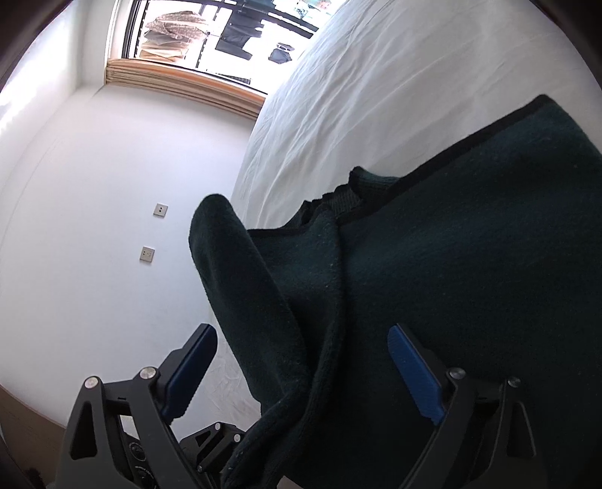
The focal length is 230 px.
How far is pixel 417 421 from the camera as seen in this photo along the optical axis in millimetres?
87

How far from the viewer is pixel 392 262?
0.447 ft

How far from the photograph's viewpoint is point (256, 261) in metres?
0.16

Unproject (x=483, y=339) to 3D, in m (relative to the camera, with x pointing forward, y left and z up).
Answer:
(0.076, -0.082, -0.035)

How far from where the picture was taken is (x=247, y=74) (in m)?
2.46

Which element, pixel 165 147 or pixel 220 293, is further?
pixel 165 147

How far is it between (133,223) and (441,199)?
1.75 m

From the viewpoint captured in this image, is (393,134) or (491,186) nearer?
(491,186)

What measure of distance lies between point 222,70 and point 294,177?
11.521 feet

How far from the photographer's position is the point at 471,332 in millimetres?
83

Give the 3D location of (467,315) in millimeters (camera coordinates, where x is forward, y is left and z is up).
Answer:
(87, -78, -25)

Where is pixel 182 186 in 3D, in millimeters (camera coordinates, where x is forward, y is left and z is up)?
(1574, 947, 593)

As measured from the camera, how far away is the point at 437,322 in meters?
0.10

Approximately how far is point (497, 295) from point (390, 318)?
6.5 centimetres

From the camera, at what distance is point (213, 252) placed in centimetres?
15.7

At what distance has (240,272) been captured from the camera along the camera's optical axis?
157 mm

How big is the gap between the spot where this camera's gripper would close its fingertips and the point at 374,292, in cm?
4.9

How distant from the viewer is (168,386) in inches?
2.36

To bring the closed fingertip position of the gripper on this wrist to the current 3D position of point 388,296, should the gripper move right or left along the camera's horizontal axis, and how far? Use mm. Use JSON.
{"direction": "right", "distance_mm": 51}

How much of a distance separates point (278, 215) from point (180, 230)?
1.36m

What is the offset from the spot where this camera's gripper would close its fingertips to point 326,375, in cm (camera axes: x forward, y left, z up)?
(0.1, -1.3, -3.4)

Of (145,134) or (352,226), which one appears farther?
(145,134)

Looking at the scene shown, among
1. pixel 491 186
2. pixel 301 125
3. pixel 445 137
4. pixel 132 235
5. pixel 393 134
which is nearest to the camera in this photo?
pixel 491 186

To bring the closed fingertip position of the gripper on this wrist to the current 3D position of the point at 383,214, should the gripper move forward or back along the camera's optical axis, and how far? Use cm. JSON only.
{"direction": "forward", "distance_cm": 2.9}

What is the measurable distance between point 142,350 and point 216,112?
2.29 metres

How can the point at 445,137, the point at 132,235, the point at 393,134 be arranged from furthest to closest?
the point at 132,235
the point at 393,134
the point at 445,137

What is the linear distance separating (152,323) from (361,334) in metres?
1.47
